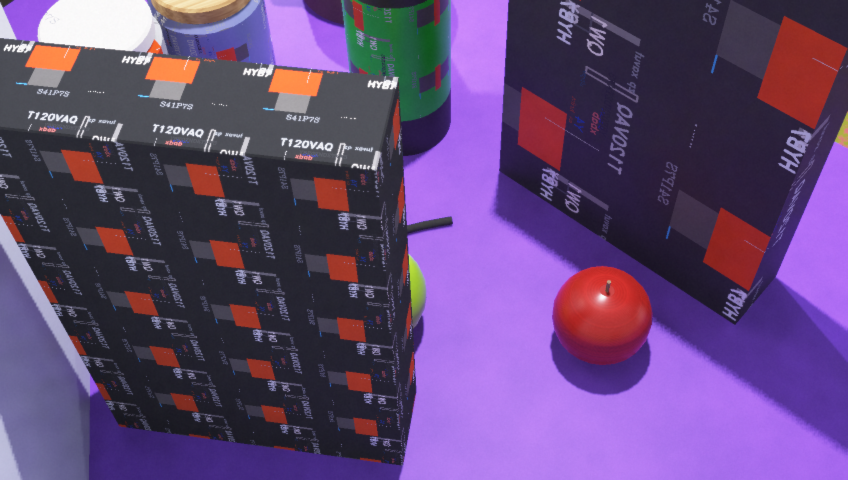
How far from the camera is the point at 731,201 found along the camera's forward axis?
0.660m

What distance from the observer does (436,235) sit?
2.590 ft

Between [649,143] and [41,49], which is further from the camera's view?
[649,143]

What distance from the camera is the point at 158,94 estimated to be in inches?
18.62

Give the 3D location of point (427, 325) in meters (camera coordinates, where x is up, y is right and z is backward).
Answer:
(-0.059, 0.002, -0.745)

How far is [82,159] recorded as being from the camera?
47.2 cm

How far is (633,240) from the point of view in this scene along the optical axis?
2.488 ft

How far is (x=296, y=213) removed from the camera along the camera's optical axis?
48.0 cm

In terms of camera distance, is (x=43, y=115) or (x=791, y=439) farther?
(x=791, y=439)

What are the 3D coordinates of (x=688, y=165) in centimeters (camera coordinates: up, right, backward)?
(4.6, 16.3, -66.6)

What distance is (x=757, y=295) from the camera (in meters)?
0.743

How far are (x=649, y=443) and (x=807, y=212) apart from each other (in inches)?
9.00

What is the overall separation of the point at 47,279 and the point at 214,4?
29.6 cm

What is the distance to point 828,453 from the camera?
684 millimetres

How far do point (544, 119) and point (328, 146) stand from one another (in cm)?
31.4

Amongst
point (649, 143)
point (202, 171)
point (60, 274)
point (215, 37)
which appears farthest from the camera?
point (215, 37)

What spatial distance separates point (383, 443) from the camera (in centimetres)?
66.2

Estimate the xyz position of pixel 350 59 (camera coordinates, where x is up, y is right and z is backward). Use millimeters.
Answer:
(130, -53, -781)

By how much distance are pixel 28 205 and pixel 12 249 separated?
9.9 centimetres

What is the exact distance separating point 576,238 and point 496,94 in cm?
15.3

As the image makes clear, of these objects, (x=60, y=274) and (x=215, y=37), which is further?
(x=215, y=37)

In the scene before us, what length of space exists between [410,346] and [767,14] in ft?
0.896

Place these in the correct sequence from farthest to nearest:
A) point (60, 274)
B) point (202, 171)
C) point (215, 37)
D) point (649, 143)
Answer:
point (215, 37), point (649, 143), point (60, 274), point (202, 171)
